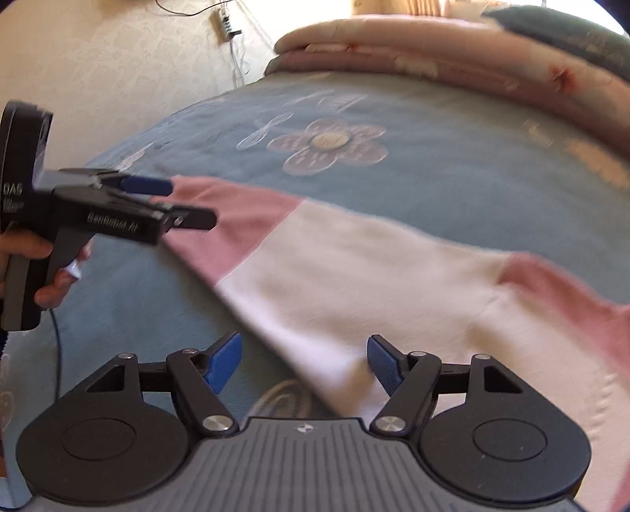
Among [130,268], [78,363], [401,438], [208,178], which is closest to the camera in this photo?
[401,438]

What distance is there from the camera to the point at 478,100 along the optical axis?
46.2cm

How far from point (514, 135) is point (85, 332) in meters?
0.618

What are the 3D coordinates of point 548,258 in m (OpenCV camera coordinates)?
(0.204, -0.010, 0.182)

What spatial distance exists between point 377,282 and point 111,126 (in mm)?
1514

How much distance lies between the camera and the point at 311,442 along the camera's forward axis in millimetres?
52

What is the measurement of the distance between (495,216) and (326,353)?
198 millimetres

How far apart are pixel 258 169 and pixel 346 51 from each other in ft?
2.236

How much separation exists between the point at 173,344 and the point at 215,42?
1.671 m

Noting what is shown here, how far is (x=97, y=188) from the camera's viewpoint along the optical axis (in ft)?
0.569

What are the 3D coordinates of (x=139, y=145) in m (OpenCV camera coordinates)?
(-0.415, -0.314, 0.609)

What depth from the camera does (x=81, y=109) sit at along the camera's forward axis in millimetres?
930

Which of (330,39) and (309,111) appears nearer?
(309,111)

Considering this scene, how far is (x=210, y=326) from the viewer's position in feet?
0.655

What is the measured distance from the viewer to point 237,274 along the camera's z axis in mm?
220

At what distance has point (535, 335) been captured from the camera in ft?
0.464

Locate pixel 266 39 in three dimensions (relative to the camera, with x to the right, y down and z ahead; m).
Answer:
(-0.225, -1.367, 1.337)

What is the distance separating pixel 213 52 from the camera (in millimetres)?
1212

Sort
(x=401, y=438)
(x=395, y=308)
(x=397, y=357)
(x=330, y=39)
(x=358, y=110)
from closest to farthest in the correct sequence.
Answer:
1. (x=401, y=438)
2. (x=397, y=357)
3. (x=395, y=308)
4. (x=358, y=110)
5. (x=330, y=39)

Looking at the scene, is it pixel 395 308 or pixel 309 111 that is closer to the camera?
pixel 395 308

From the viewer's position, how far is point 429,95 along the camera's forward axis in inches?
19.25

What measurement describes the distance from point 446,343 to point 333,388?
7.0 centimetres
